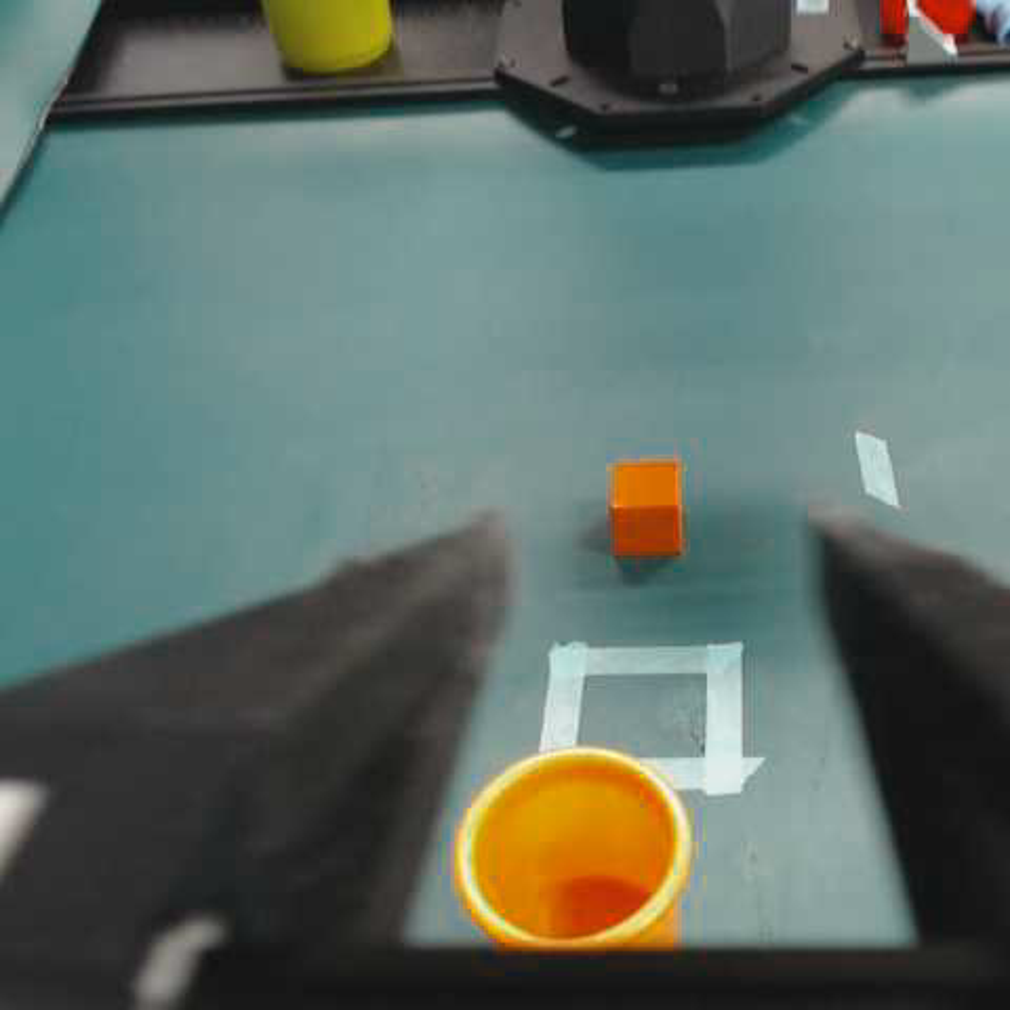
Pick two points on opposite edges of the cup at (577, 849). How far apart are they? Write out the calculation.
Physical span ≈ 5.6 cm
Edges: (455, 849), (691, 849)
Span in pixels = 691 - 455 = 236 px
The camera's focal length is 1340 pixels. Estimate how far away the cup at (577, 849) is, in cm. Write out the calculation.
Distance from the camera = focal length * physical span / span in pixels = 1340 * 5.6 / 236 = 31.8 cm
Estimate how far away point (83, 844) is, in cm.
8.9
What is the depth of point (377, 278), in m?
0.648
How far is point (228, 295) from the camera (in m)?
0.642
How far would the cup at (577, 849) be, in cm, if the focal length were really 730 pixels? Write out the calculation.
Distance from the camera = focal length * physical span / span in pixels = 730 * 5.6 / 236 = 17.3 cm
